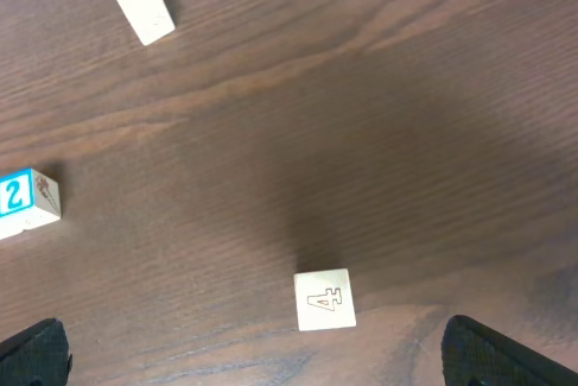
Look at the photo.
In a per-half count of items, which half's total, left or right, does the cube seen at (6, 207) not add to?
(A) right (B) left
A
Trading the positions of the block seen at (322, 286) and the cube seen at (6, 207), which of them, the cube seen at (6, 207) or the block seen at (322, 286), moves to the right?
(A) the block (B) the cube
B
